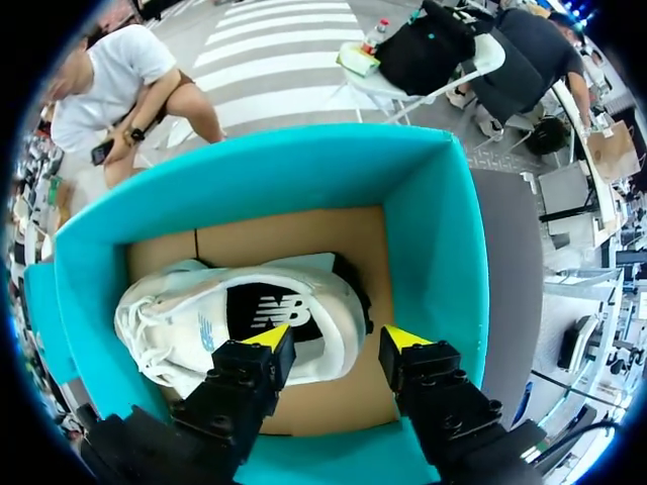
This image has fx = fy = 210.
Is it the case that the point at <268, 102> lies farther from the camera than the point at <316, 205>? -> Yes
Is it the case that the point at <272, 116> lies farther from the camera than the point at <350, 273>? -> Yes
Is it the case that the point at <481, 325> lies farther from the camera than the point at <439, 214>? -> No
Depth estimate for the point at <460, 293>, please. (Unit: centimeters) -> 10.4 centimetres
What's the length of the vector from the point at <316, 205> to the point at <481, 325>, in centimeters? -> 16.7 centimetres
